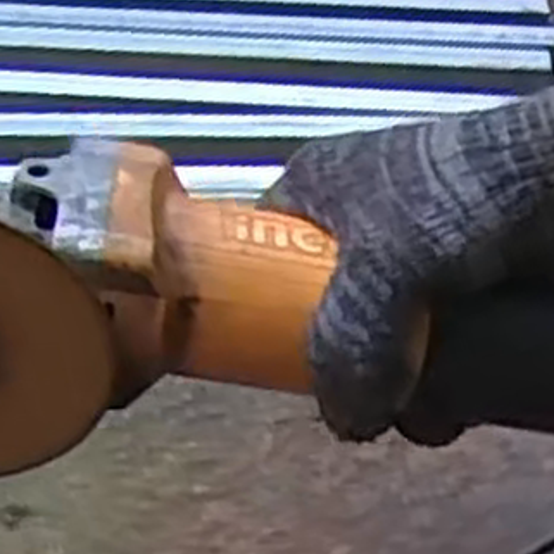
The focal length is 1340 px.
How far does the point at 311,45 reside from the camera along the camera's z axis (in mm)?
812

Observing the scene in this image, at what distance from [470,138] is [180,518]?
0.794 ft

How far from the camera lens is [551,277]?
422 mm

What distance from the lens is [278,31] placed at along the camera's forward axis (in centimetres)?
81.9

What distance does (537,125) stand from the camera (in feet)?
1.321

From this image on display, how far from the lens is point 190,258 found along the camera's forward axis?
1.338 ft

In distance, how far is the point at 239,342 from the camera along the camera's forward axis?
41.4cm

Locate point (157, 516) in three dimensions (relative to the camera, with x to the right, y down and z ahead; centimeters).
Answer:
(-5.1, 10.3, 57.3)

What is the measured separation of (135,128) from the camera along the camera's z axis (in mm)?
743

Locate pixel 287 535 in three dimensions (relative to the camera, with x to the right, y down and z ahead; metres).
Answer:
(0.004, 0.110, 0.565)

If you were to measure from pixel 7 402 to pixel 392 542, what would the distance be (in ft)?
0.724

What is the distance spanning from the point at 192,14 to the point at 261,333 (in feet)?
1.507

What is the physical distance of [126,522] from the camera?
0.571 m

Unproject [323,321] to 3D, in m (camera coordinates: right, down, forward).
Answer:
(0.014, 0.013, 0.400)

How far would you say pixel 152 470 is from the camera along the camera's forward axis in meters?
0.591
